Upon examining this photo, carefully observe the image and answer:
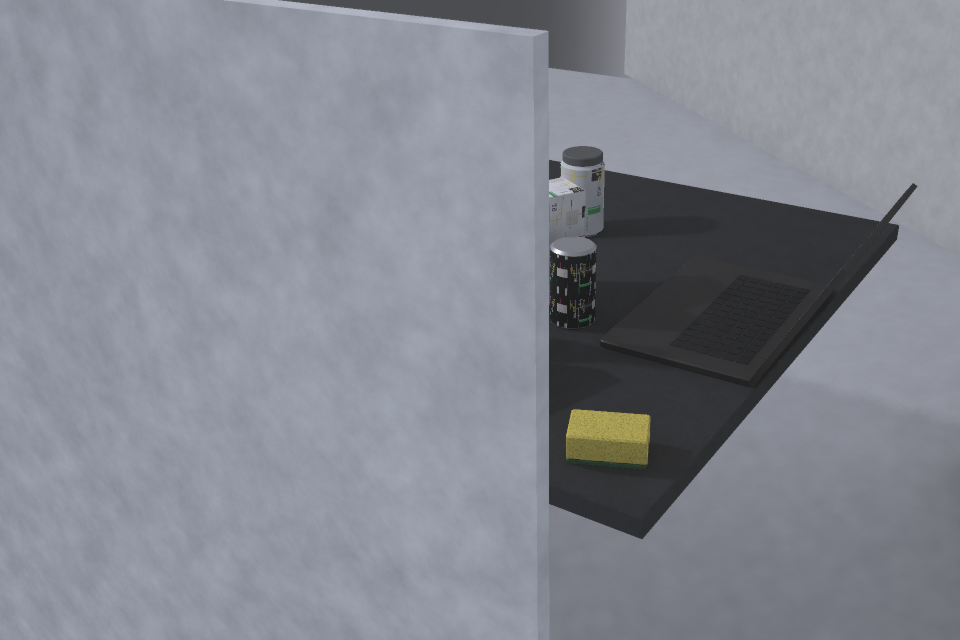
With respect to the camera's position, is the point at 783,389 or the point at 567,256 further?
the point at 783,389

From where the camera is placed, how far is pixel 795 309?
155.4 centimetres

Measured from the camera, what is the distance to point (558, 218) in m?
1.56

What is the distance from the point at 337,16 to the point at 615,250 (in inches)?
40.97

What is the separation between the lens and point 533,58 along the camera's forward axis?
0.73m

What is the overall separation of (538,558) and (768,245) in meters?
1.02

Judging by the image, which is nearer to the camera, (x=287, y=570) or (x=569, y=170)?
(x=287, y=570)

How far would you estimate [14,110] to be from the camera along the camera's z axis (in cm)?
112.0

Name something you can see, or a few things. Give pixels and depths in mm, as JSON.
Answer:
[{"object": "can", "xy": [573, 282], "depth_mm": 1505}]

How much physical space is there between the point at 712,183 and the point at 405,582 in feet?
12.83

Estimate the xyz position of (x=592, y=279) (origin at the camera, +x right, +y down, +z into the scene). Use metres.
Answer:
(0.160, -0.058, 1.517)

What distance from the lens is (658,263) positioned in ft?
5.71

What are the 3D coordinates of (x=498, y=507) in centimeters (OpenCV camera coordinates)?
(1.6, 16.3, 93.1)

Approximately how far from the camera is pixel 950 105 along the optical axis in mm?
3859

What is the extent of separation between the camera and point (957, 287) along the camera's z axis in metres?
3.71

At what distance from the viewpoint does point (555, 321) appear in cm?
154.8

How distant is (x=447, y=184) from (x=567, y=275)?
27.55 inches
